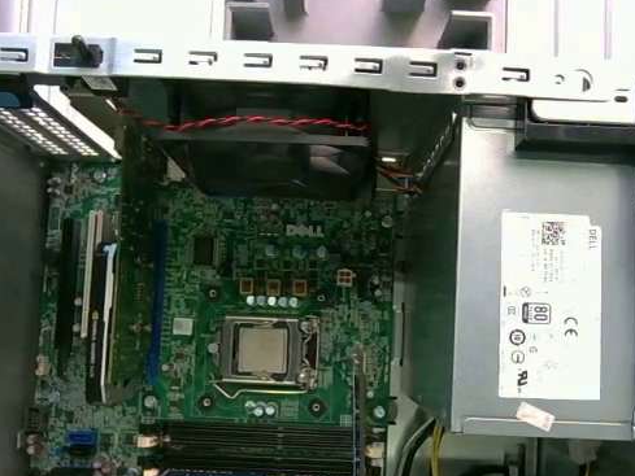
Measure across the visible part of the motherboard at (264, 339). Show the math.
Physical size ≈ 24.3 cm
Endpoints: (41, 315), (391, 353)
Size in the image = sqrt((391 - 41)^2 + (353 - 315)^2) = 352 px
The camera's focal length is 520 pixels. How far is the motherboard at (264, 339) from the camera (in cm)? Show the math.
Depth = focal length * physical size / size in the image = 520 * 24.3 / 352 = 35.9 cm
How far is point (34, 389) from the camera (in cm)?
35.0
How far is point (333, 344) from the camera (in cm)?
35.5
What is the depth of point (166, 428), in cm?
34.3
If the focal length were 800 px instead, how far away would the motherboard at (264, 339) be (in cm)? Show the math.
Depth = focal length * physical size / size in the image = 800 * 24.3 / 352 = 55.2 cm
